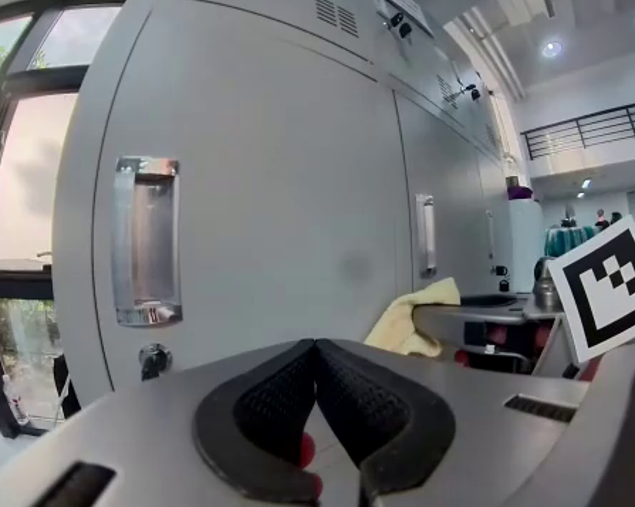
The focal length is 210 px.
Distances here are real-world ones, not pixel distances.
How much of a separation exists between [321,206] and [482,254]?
388mm

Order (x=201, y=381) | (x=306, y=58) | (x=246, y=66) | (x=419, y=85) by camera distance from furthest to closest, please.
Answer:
1. (x=419, y=85)
2. (x=306, y=58)
3. (x=246, y=66)
4. (x=201, y=381)

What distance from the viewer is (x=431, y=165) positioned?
27.1cm

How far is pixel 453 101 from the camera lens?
34.9 centimetres

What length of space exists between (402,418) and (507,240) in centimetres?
69.7

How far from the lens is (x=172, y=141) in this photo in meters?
0.114

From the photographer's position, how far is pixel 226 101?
0.131 m

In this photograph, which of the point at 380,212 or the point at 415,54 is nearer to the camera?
the point at 380,212

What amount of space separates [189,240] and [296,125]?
0.410ft

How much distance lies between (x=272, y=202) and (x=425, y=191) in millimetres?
211

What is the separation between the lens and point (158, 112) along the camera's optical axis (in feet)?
0.351

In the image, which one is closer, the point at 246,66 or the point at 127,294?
the point at 127,294

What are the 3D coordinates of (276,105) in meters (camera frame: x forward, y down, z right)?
(0.152, -0.122, -0.034)

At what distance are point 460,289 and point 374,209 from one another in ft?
0.769

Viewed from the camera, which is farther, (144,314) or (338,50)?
(338,50)

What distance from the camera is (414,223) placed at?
0.244m

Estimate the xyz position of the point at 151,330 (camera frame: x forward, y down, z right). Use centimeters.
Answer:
(11.2, 5.1, -10.5)

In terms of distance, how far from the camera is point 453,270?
0.990 feet

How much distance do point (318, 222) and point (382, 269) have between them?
0.288 ft

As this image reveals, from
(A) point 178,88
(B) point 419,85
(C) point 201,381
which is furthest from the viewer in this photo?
(B) point 419,85

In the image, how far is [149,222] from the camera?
111 mm

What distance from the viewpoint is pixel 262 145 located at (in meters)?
0.148

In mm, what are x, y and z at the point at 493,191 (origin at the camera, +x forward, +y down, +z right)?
(444, -150, 447)
